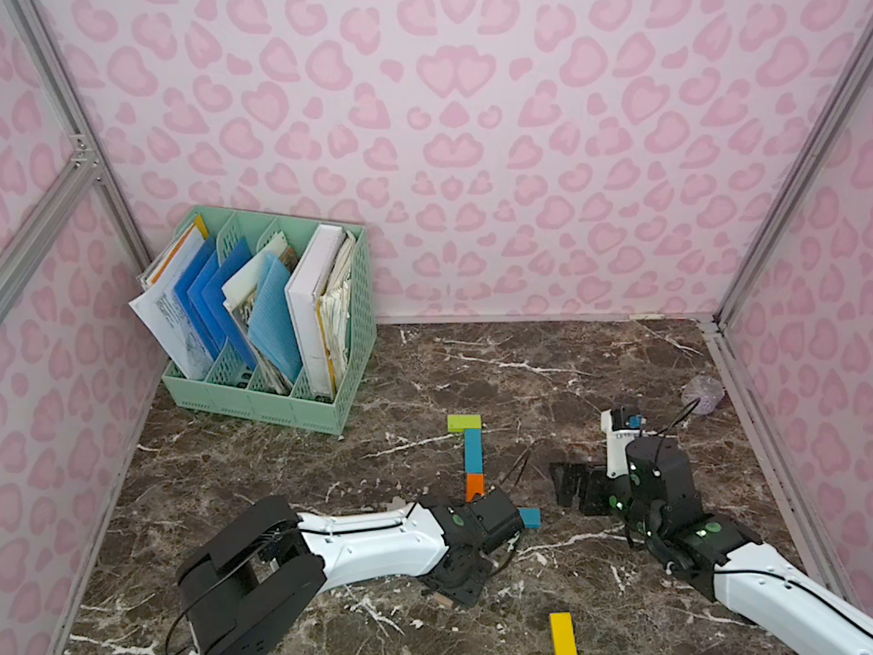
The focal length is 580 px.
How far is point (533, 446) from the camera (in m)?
1.040
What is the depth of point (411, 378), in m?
1.143
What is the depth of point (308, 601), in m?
0.469
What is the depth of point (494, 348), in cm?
118.6
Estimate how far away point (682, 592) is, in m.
0.871
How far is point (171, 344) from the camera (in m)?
0.988
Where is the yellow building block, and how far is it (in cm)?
(564, 634), 82.3 cm
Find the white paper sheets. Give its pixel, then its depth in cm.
(159, 306), 94.8 cm
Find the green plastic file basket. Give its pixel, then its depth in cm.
(263, 316), 92.5 cm
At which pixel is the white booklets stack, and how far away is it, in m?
(317, 286), 0.907 m
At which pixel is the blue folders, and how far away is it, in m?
(200, 295), 0.980 m
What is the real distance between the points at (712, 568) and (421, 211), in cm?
75.8
